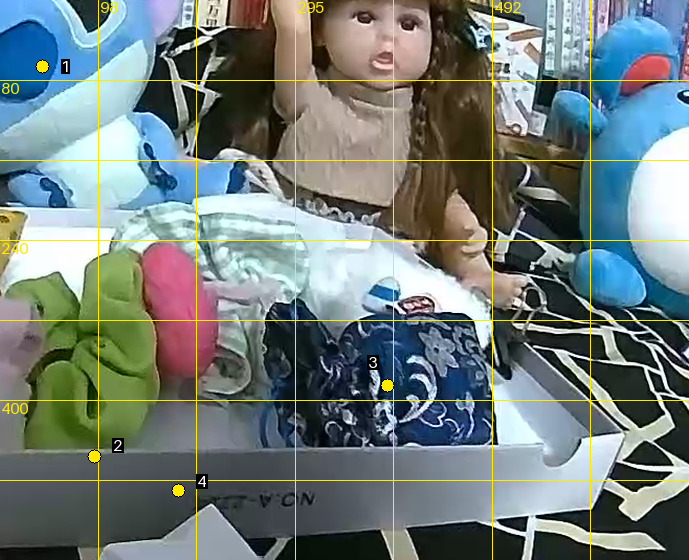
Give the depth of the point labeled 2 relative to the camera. The camera is separated from the point labeled 2 by 0.191 meters.
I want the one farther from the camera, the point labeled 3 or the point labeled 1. In terms of distance to the camera, between the point labeled 3 and the point labeled 1 the larger belongs to the point labeled 1.
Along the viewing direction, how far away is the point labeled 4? The distance from the camera to the point labeled 4 is 0.205 meters.
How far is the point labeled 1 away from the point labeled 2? Going straight from the point labeled 1 to the point labeled 2 covers 0.255 meters.
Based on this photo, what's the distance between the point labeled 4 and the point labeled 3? As the crow flies, the point labeled 4 to the point labeled 3 is 0.085 meters.
